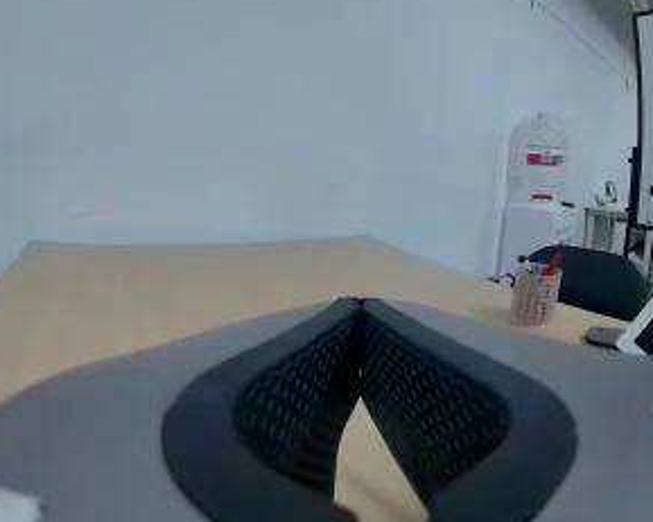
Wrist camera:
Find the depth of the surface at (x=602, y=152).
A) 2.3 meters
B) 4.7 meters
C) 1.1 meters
A
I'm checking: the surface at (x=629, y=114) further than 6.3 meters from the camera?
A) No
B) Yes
A
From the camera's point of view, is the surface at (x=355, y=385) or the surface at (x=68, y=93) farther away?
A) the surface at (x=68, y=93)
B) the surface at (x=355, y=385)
A
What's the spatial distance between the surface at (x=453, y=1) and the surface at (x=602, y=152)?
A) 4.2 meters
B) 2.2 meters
B
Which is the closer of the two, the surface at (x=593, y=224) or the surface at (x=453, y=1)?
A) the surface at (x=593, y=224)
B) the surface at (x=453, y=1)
B
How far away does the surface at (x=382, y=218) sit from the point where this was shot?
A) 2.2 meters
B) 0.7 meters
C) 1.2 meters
C
